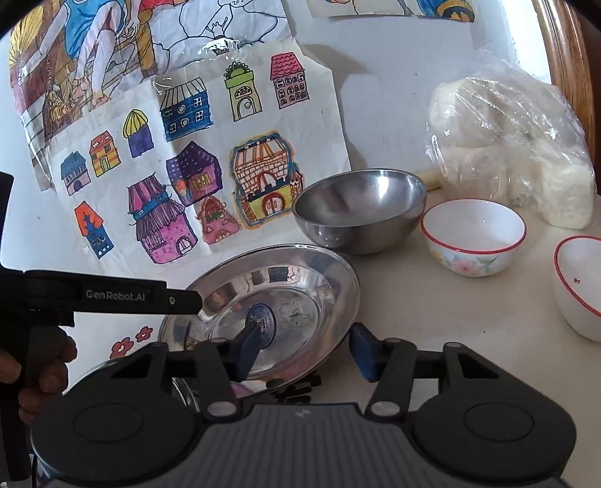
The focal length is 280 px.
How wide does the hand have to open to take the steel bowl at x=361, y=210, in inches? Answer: Around 4.4 in.
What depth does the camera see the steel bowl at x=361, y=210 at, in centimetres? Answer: Around 27.9 cm.
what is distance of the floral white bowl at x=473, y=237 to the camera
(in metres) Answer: Around 0.218 m.
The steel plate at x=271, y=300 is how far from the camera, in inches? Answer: Around 7.9 in.
